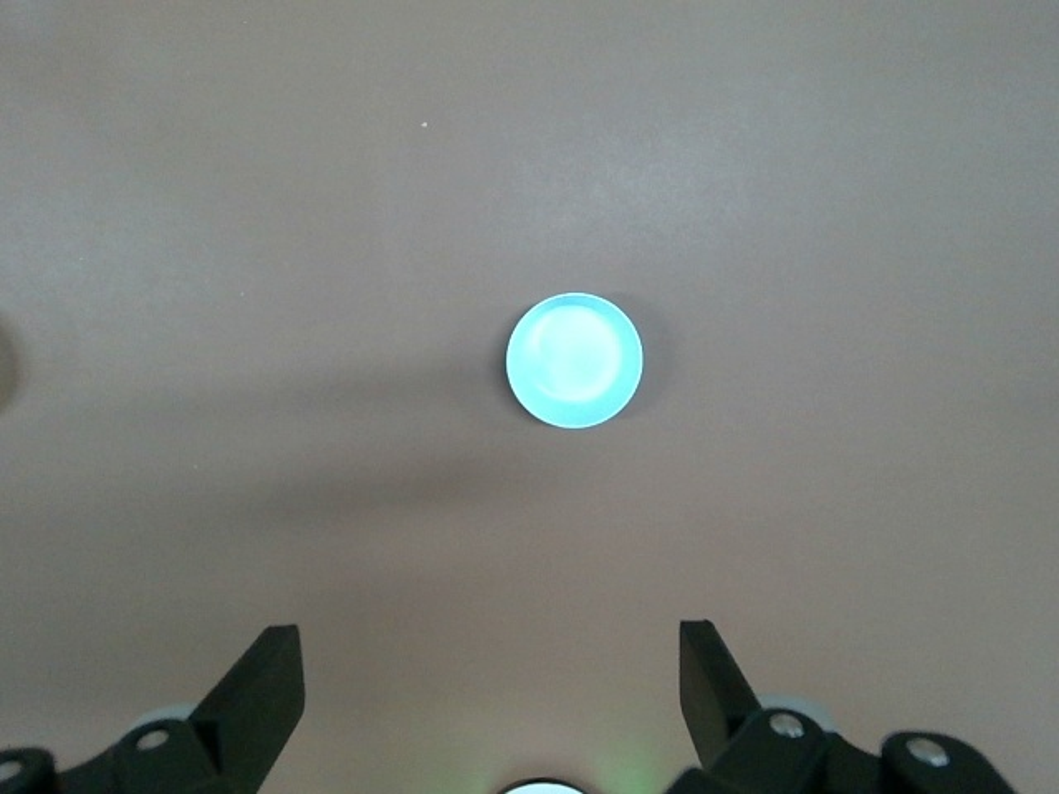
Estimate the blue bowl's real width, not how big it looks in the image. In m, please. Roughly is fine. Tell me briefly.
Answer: A grasp on the blue bowl requires a jaw opening of about 0.12 m.
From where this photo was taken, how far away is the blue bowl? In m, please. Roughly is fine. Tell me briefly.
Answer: Measured from the camera, the blue bowl is 0.60 m away.
